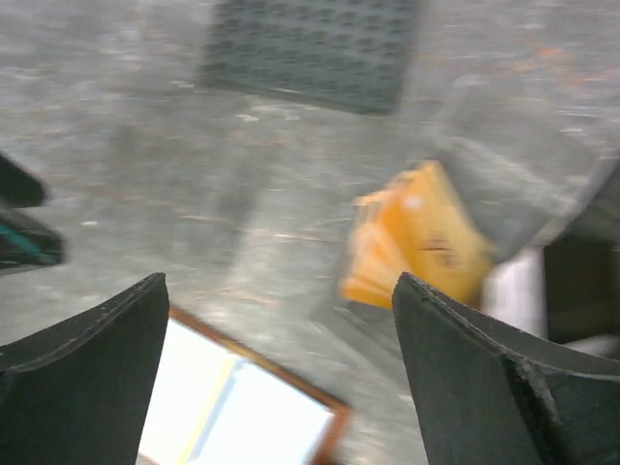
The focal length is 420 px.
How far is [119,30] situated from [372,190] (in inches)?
9.60

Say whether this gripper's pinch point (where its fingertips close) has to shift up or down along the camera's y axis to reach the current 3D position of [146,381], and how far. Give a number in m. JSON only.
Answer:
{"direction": "down", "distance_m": 0.027}

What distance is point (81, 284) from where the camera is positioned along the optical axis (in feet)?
1.040

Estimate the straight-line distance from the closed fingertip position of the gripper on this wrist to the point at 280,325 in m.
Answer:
0.151

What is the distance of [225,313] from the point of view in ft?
0.979

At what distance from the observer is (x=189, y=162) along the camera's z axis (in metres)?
0.313

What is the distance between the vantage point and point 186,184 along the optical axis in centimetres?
31.1

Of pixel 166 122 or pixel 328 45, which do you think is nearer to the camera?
pixel 328 45

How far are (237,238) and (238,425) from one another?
12.9 cm

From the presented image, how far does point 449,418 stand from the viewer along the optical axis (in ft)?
0.330

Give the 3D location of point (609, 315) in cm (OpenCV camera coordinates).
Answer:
(18.0, 5.0, 26.1)

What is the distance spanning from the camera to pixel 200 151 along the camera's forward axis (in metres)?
0.312

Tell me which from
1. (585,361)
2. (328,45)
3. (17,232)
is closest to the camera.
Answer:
(585,361)

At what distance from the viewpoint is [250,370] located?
0.929ft

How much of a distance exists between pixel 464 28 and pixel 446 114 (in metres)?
0.061

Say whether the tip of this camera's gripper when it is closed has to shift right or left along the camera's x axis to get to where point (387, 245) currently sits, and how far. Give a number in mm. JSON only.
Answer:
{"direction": "right", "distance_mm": 52}

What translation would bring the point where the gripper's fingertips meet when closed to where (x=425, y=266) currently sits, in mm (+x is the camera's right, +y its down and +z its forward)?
(76, 2, 92)

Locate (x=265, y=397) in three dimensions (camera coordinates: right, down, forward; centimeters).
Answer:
(-3.0, 11.1, 28.0)

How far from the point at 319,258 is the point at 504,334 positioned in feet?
0.666

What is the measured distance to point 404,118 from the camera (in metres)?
0.292

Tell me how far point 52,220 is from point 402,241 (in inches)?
10.84

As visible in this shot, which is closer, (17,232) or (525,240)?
(17,232)

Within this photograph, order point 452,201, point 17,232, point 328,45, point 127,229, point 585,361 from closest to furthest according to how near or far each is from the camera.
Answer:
point 585,361, point 17,232, point 452,201, point 328,45, point 127,229

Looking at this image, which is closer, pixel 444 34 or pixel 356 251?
pixel 356 251

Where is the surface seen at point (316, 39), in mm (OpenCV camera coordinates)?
(4, -132, 285)

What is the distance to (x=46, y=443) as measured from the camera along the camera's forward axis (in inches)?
2.77

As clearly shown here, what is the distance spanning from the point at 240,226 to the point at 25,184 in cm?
13.6
